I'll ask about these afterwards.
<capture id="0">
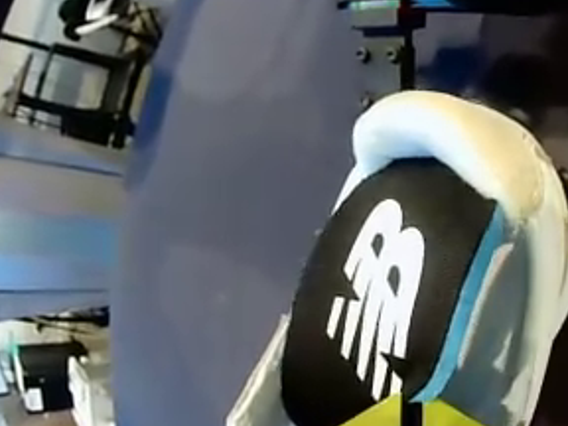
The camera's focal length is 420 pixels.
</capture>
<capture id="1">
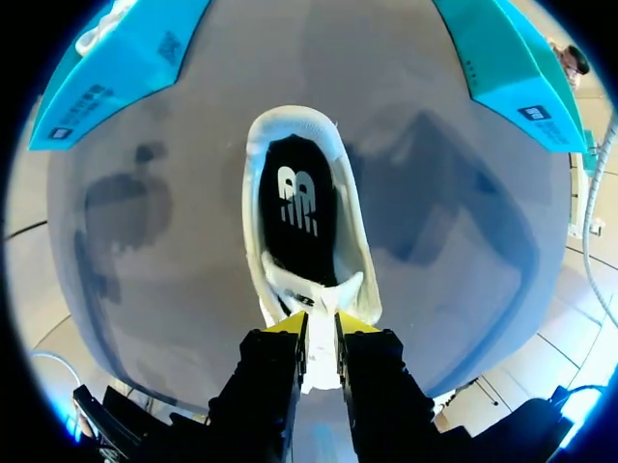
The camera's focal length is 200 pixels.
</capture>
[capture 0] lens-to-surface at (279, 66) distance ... 12.0in
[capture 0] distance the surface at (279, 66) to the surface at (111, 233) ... 22.4in
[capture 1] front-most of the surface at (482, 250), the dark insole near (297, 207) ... the dark insole near (297, 207)
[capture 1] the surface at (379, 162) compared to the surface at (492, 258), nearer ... the surface at (379, 162)
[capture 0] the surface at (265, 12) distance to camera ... 13.0in
